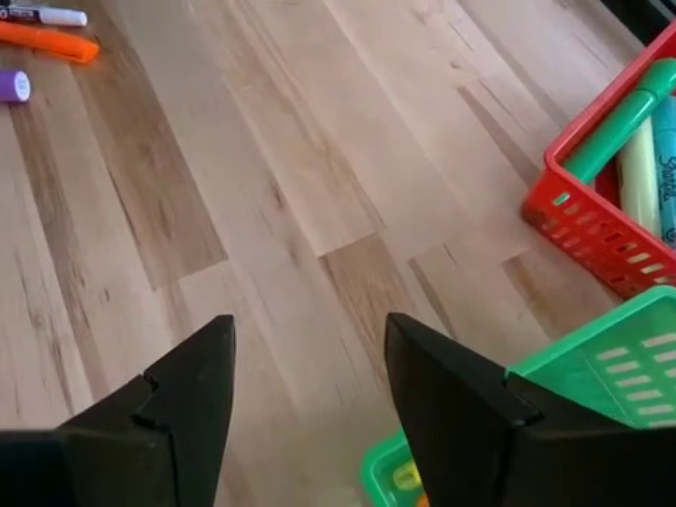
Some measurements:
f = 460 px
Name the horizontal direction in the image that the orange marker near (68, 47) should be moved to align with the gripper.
Right
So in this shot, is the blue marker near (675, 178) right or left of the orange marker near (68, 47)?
Right
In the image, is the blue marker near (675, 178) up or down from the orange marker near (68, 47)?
Down
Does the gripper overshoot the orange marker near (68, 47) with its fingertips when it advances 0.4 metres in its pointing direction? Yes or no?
Yes
